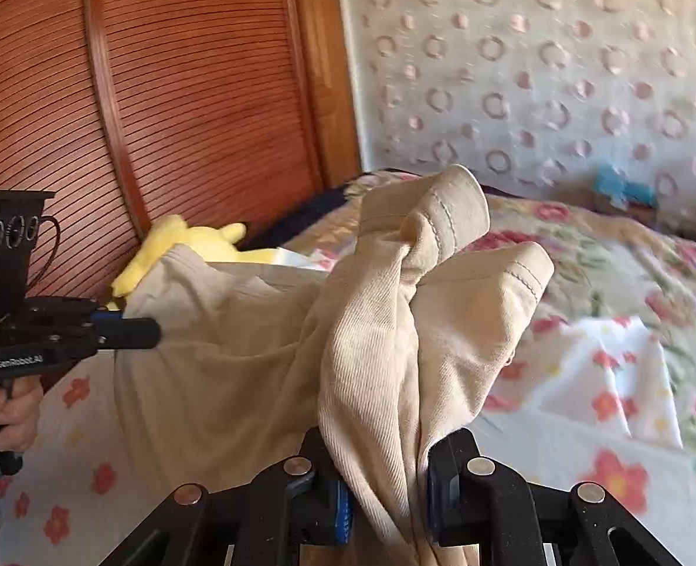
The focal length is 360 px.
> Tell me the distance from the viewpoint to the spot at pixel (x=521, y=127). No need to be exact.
1.57 meters
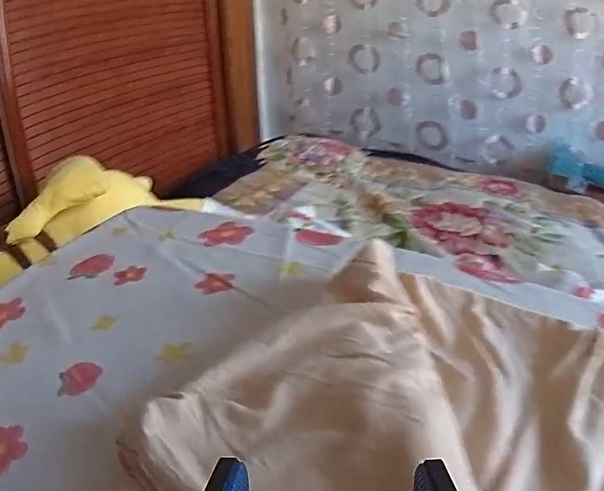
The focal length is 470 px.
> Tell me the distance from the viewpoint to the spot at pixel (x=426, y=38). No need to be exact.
1.90 meters
